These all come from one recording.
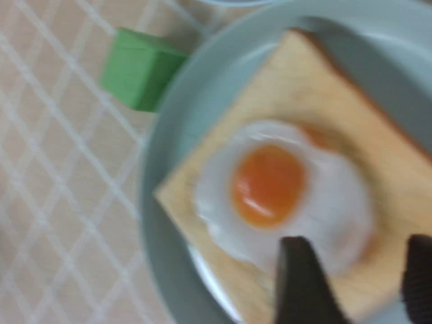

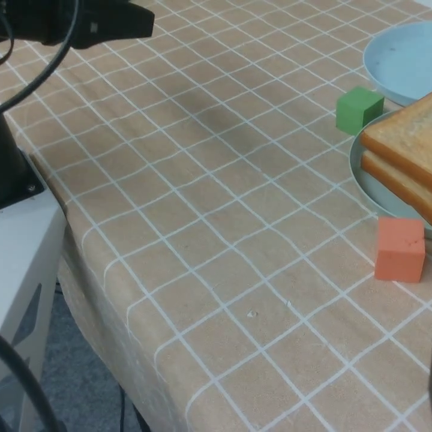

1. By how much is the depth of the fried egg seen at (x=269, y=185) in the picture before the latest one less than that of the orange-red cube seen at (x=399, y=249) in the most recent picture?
22.3 cm
